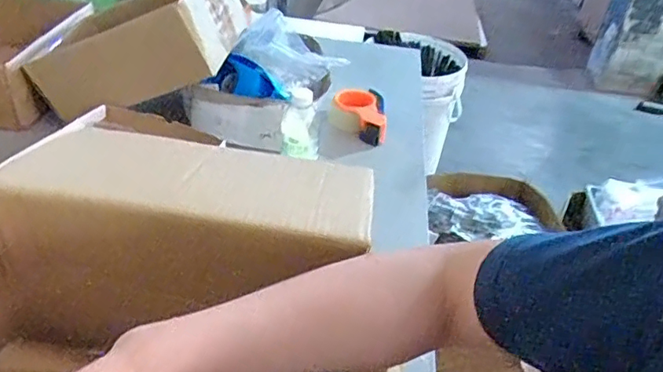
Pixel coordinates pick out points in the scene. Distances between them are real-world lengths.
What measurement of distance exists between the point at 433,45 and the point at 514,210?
0.554m

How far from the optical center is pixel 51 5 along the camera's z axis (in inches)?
46.00

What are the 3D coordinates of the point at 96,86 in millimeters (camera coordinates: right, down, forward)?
(-412, -174, 965)

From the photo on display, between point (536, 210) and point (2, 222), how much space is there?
137.9 centimetres

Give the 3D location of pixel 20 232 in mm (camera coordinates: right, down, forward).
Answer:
(-292, 44, 516)

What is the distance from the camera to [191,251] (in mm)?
513

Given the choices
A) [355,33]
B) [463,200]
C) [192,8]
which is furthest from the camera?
[355,33]

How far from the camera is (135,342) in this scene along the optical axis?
0.327m

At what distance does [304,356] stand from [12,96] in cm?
81.3

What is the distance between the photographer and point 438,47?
5.411ft

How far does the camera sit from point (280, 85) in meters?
1.029

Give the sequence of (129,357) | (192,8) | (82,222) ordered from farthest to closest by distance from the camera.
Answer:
(192,8) → (82,222) → (129,357)

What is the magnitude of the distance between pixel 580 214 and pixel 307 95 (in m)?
1.112

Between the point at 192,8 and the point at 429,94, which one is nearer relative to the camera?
the point at 192,8

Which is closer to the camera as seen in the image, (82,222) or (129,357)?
(129,357)

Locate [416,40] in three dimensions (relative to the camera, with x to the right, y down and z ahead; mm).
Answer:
(269, -460, 1742)

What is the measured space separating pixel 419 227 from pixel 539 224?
625 millimetres

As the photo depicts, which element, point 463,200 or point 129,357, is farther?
point 463,200

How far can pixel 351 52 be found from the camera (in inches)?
56.13

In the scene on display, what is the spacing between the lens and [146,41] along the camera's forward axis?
2.954ft

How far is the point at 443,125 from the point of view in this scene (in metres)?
1.639

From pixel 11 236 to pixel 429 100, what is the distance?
117.0cm

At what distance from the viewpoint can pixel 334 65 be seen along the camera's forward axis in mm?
1061
